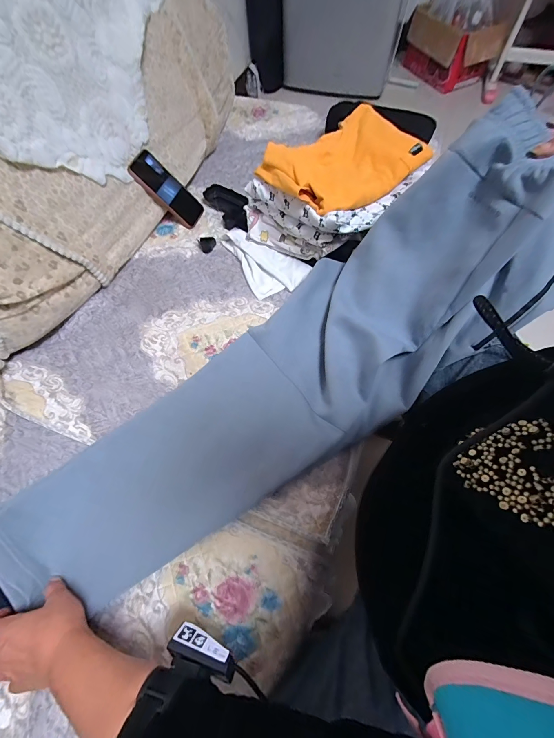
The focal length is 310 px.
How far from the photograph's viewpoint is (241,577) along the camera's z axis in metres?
0.399

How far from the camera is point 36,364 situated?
55.6 cm

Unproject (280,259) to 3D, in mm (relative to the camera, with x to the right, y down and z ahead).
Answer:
(5, -219, 645)

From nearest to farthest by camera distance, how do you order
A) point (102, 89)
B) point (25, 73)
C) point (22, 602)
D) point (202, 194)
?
point (22, 602) → point (25, 73) → point (102, 89) → point (202, 194)

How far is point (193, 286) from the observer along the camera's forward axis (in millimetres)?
631

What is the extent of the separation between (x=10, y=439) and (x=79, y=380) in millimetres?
133

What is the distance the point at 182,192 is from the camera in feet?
2.316

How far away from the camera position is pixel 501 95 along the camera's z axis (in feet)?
5.951

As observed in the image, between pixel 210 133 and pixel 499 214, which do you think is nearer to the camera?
pixel 499 214

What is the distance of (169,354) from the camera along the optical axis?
0.568m

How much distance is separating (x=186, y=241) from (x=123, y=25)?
349 mm

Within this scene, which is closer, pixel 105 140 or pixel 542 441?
pixel 542 441

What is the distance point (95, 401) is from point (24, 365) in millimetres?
164

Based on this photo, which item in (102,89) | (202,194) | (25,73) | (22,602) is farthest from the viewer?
(202,194)

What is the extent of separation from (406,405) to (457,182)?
326mm

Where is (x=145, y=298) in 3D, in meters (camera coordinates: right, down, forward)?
(-0.263, -0.136, 0.622)

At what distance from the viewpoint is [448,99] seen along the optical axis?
2.012 meters

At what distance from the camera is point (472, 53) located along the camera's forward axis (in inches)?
68.00

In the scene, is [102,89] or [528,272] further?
[102,89]

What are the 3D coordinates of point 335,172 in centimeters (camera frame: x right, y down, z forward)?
(10.8, -36.0, 59.2)

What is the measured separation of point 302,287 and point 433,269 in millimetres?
209

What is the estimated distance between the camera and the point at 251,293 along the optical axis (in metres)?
0.616

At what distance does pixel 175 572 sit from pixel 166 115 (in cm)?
85.0
